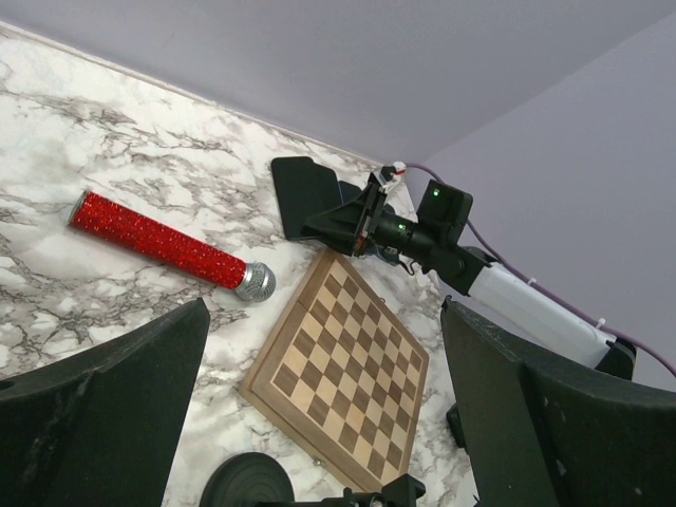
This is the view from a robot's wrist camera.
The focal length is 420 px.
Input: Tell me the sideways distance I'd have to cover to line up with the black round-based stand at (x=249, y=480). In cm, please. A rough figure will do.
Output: About 9 centimetres left.
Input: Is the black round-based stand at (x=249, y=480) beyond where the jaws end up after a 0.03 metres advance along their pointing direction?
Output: nope
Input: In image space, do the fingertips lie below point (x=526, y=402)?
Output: Nope.
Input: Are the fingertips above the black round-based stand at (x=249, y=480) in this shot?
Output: Yep.
